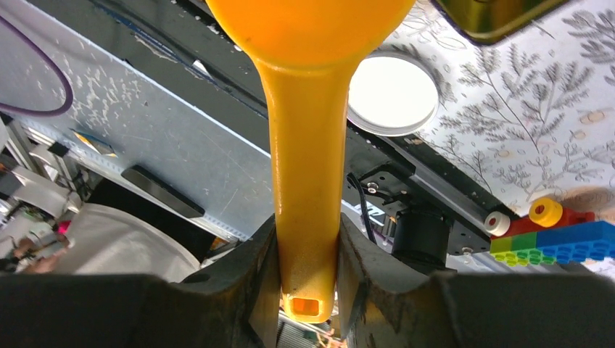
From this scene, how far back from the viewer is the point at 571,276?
1.30 inches

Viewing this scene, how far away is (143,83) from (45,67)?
0.16 meters

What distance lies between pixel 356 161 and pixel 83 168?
26.39 inches

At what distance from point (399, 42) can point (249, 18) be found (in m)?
0.19

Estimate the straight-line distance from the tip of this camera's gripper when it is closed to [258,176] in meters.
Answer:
0.33

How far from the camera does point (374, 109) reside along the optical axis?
0.952 ft

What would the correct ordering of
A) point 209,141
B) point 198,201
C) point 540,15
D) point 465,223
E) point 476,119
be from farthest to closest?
1. point 198,201
2. point 209,141
3. point 465,223
4. point 476,119
5. point 540,15

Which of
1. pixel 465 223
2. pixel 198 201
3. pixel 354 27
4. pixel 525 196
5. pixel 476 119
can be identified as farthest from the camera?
pixel 198 201

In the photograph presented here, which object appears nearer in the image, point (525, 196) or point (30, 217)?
point (525, 196)

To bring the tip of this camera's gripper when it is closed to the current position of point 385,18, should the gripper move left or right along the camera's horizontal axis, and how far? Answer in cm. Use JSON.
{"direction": "right", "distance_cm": 1.8}

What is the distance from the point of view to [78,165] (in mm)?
693

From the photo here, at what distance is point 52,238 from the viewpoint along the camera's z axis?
0.82 meters

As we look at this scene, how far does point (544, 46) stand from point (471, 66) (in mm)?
44

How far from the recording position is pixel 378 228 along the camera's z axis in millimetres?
476

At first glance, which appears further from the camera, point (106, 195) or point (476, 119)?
point (106, 195)

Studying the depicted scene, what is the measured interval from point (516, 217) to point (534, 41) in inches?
8.91

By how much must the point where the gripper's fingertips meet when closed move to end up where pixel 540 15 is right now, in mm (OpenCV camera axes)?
(113, -97, 2)

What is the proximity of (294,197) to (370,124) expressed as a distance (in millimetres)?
224

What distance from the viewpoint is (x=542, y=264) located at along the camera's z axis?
0.42 m

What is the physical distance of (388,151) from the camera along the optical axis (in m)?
0.34

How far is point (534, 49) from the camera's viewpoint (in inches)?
8.18

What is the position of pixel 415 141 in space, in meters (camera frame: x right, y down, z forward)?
(0.111, -0.038, 0.333)

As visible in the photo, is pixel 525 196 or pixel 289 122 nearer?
pixel 289 122

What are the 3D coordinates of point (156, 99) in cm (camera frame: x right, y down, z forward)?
(-19.2, -9.7, 38.9)

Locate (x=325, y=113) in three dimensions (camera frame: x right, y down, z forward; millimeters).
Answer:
(4, -17, 82)

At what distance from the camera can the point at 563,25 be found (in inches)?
7.54

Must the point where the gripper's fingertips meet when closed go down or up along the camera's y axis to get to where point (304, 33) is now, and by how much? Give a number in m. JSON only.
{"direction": "up", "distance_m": 0.051}
